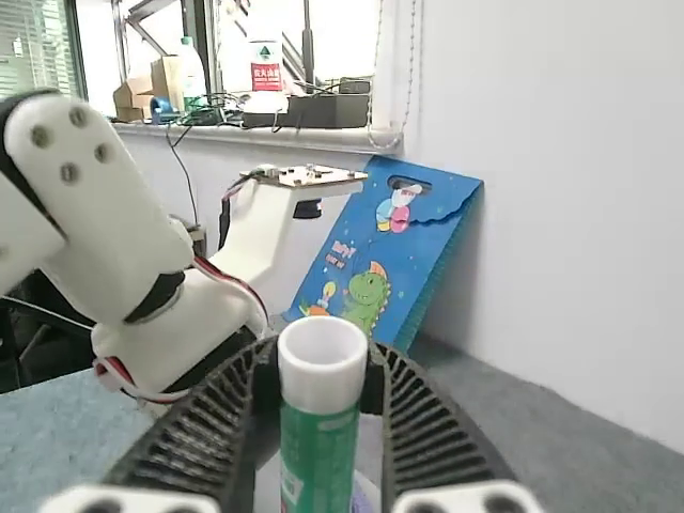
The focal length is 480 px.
Say the depth of point (44, 51).
Answer: It's roughly 2.144 metres from the lens.
How much distance separates the camera from point (51, 45)?
Answer: Its depth is about 2.156 metres.
If you stretched a string from point (44, 51) straight to point (171, 442), how long would it be?
Answer: About 2.634 metres apart.
Tell me which of point (198, 50) and point (497, 205) sits nearer to the lens.
Answer: Point (497, 205) is in front.
